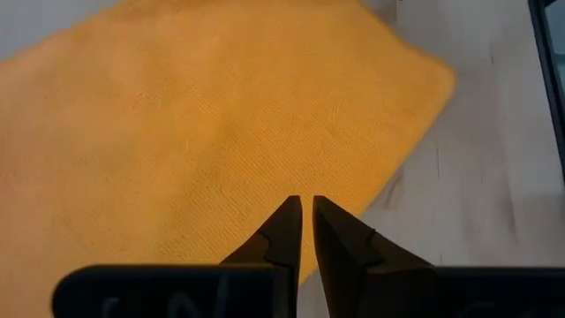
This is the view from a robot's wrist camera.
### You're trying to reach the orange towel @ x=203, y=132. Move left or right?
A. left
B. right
A.

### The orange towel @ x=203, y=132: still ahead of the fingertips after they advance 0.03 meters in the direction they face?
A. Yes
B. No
A.

